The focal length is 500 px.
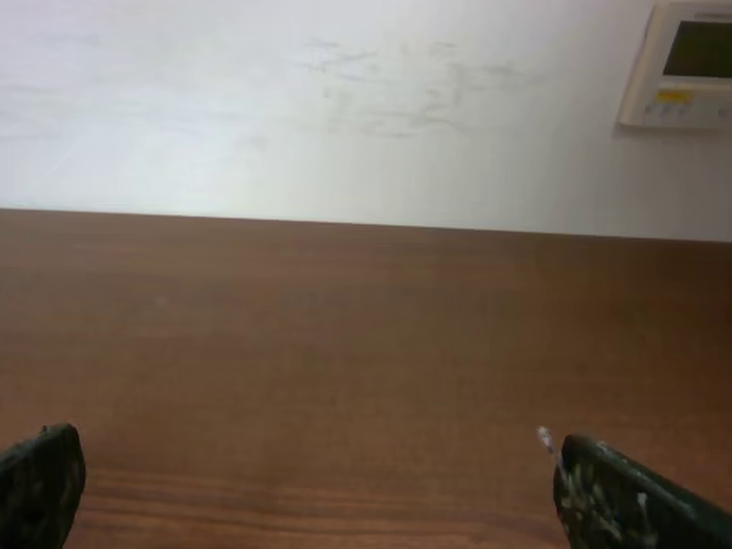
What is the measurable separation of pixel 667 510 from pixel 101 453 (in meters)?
0.306

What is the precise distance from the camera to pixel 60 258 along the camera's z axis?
48.8 centimetres

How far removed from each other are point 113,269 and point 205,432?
9.77 inches

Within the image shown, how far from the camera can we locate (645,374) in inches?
16.20

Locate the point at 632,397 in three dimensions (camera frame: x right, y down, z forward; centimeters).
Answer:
(19.7, 9.1, 38.5)

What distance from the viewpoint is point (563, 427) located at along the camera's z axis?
0.349m

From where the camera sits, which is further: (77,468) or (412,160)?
(412,160)

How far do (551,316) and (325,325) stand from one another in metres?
0.213

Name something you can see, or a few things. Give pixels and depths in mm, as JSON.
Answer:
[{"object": "small control panel", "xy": [709, 61], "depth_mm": 583}, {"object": "white wall", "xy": [296, 105], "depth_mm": 563}]

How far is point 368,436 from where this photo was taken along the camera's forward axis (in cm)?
32.3

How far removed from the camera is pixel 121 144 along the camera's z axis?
0.566 metres

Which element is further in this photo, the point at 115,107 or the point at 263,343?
the point at 115,107

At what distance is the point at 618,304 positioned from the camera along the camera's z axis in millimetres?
511

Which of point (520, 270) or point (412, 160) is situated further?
point (412, 160)

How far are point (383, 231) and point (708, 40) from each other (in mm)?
411

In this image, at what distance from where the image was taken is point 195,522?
25.7 centimetres

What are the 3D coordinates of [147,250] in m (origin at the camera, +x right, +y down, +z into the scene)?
(-0.238, -0.026, 0.518)

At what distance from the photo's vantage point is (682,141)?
625 millimetres
